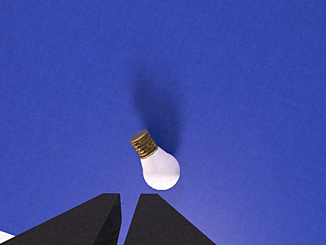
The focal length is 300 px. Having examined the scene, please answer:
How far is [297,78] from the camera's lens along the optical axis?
0.225 meters

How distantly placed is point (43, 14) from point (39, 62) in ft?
0.118

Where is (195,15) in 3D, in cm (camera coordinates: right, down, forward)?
(2.3, -7.6, 21.5)

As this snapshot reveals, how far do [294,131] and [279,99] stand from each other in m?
0.030

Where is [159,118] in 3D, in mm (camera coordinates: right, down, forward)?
(-2, -3, 245)

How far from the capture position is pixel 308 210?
0.265 metres

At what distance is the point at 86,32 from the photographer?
0.740 feet

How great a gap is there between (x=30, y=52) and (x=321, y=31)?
0.702 feet

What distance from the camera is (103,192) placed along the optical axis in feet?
0.900

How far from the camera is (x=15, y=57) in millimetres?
236

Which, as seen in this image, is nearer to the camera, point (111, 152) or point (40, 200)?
point (111, 152)

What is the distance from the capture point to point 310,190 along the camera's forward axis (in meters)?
0.258

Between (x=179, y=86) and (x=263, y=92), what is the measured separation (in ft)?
0.214

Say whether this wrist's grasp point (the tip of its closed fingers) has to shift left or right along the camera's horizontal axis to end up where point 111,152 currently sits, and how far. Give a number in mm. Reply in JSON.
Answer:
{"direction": "left", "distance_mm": 32}

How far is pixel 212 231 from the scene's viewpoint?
0.281m

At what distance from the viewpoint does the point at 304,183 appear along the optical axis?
0.840ft

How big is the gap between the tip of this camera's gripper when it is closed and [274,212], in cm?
20.4

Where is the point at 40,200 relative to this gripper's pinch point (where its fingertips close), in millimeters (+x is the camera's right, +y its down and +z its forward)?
(-101, 42, 177)

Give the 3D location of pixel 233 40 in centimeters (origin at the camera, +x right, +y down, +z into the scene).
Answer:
(5.1, -5.9, 21.9)

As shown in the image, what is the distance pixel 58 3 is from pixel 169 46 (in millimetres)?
85

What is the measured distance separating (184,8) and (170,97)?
0.066 meters

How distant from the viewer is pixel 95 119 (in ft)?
0.819
